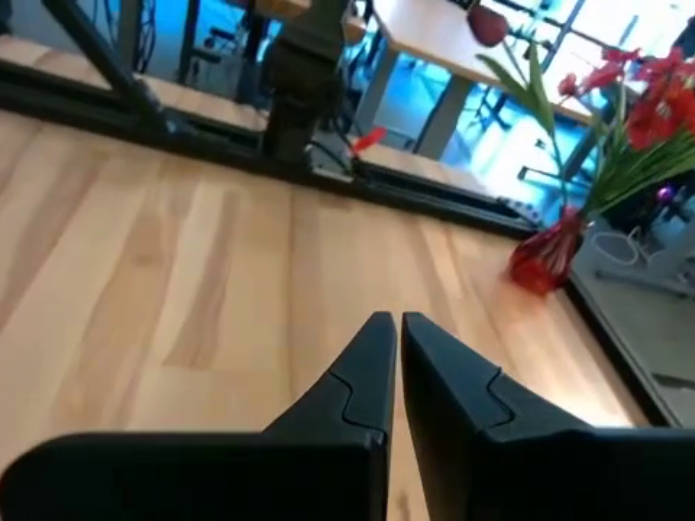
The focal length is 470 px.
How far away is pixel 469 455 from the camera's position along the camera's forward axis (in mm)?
64

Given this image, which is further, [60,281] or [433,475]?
[60,281]

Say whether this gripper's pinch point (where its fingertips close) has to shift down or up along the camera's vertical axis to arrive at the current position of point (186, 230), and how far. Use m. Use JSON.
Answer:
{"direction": "up", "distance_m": 0.044}

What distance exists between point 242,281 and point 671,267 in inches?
113.97

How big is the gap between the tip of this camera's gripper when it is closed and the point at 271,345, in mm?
265

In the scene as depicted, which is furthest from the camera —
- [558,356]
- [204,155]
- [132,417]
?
[204,155]

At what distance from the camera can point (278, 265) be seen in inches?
17.11

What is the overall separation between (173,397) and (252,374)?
0.055 meters

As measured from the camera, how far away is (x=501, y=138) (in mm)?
3839

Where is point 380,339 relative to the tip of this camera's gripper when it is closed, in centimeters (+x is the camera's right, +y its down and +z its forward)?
(-0.8, -0.3, -2.0)

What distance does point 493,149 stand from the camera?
353.4 cm

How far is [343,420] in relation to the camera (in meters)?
0.061

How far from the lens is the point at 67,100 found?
0.500 meters

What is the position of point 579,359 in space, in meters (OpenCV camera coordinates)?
(0.239, 0.102, 0.474)

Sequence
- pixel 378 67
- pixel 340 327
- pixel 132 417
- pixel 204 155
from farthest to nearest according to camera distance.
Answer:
pixel 378 67
pixel 204 155
pixel 340 327
pixel 132 417

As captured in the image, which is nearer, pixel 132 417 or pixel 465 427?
pixel 465 427

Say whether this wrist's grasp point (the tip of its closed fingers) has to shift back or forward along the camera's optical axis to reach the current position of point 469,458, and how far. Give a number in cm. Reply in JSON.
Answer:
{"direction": "back", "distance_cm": 4.5}

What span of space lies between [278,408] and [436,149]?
1.633 m

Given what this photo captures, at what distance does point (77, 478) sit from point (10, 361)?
31.2 centimetres

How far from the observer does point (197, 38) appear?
2633mm

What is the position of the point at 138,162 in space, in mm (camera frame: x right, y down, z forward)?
(-212, -100, 484)

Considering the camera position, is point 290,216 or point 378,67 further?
point 378,67

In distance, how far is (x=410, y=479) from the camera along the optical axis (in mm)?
313

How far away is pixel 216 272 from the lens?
40.1 centimetres

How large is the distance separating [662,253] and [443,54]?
198.0 cm

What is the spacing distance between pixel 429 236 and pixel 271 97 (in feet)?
0.798

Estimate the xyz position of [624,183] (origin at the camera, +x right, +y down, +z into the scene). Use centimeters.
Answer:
(28.4, -7.9, 46.8)
